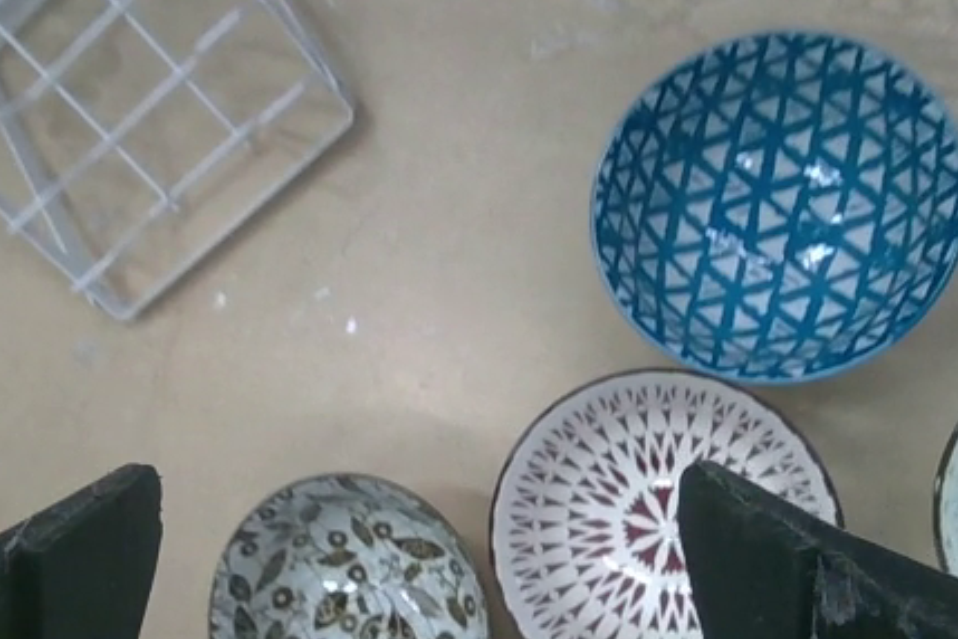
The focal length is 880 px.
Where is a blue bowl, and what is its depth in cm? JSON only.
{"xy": [782, 186], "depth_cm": 32.8}
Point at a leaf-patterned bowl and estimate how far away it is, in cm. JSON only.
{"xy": [347, 595], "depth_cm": 37.9}
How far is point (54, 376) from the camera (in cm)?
45.6
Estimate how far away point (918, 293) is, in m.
0.272
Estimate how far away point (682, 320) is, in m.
0.319
